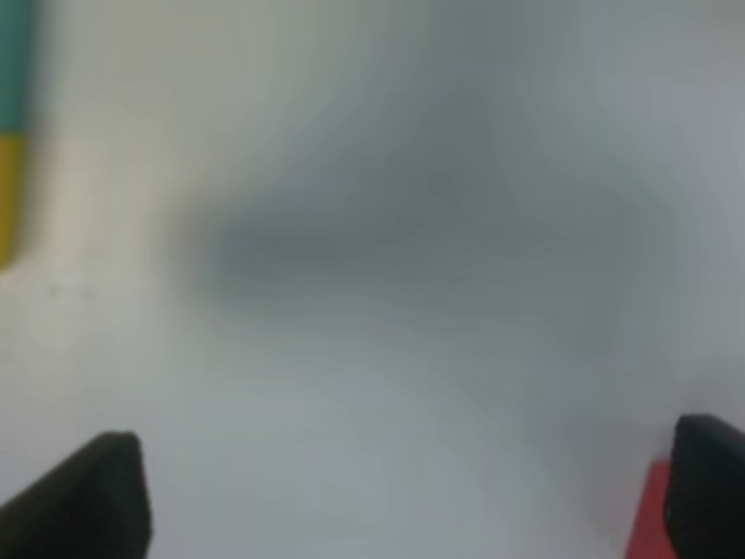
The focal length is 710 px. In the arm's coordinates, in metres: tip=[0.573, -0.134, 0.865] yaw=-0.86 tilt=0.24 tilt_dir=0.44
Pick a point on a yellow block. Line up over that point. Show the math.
Yellow block: pixel (12, 142)
Where the gripper would land: (350, 322)
Offset right in the picture: about -0.092 m
Offset up in the picture: about 0.053 m
Picture right, in the arm's axes = (cos(yaw), sin(yaw)) = (cos(-0.86), sin(-0.86)) = (0.652, -0.758)
Picture up, in the arm's axes = (-sin(yaw), cos(yaw)) = (0.758, 0.652)
Move = offset right * picture right + offset up * picture up = -0.092 * (0.652, -0.758) + 0.053 * (0.758, 0.652) = (-0.020, 0.104) m
Goal = tip + move = (0.573, -0.134) + (-0.020, 0.104) = (0.553, -0.030) m
Distance to move = sqrt((-0.020)^2 + 0.104^2) = 0.106 m
Lined up before the move (within 0.02 m)? 0.106 >= 0.02, so no
